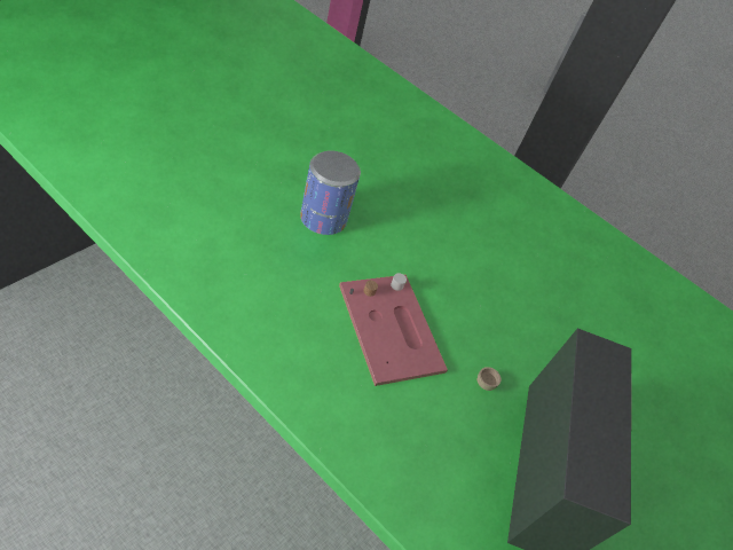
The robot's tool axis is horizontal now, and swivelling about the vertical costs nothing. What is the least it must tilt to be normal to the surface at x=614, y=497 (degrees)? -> 90
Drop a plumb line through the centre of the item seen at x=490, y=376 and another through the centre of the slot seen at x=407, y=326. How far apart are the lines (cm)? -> 13.0
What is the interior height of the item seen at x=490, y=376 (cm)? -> 1.0
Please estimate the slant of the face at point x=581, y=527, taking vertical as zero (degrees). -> 0
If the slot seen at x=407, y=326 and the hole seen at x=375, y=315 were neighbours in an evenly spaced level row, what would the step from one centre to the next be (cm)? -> 4.8
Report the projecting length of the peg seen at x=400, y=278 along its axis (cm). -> 1.7
